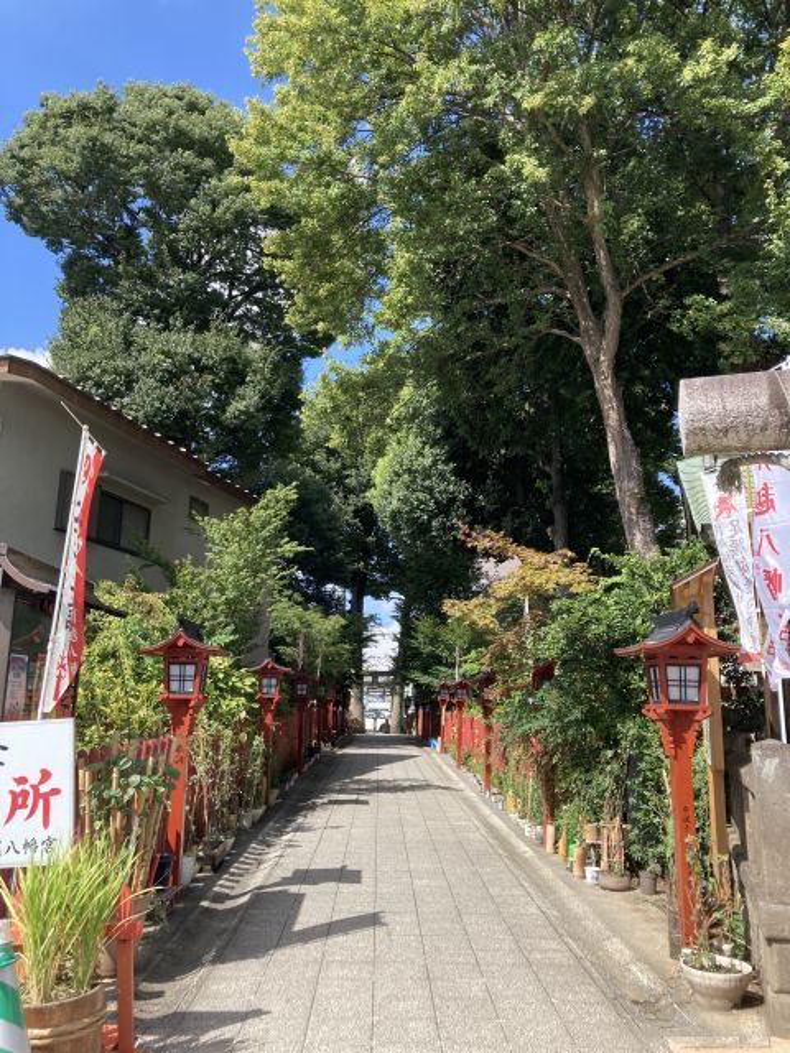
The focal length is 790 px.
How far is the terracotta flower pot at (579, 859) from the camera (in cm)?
866.4
